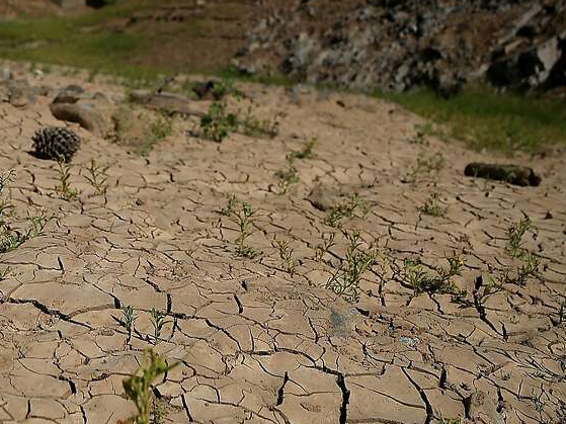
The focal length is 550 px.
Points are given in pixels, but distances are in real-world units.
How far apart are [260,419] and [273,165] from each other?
9.85 ft

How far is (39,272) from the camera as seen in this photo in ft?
8.29

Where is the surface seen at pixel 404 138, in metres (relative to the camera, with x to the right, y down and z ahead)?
(1.36, -0.88, 6.62)

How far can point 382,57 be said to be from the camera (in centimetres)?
1102

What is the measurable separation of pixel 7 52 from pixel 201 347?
11.9 m

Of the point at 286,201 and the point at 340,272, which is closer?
the point at 340,272

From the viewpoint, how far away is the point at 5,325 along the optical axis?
213 cm

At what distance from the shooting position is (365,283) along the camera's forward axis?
3.11 meters

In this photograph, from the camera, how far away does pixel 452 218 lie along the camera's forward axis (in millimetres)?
4272

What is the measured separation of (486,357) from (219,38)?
39.3 ft

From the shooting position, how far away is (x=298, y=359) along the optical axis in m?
2.36

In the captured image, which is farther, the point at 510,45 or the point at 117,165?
the point at 510,45

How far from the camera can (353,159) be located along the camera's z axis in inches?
213

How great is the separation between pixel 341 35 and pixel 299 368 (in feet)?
34.5

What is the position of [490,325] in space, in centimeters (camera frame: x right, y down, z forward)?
(97, 53, 292)

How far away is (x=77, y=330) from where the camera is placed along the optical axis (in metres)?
2.20

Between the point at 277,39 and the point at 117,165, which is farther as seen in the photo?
the point at 277,39

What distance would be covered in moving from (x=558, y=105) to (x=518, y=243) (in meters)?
6.21

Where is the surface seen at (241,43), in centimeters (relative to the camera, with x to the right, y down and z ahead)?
(-103, -409, 1295)

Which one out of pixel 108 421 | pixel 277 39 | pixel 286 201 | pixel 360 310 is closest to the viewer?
pixel 108 421

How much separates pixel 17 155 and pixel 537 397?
348cm

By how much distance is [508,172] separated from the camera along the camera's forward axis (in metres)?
5.28

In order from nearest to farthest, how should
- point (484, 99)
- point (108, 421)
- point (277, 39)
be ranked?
point (108, 421), point (484, 99), point (277, 39)
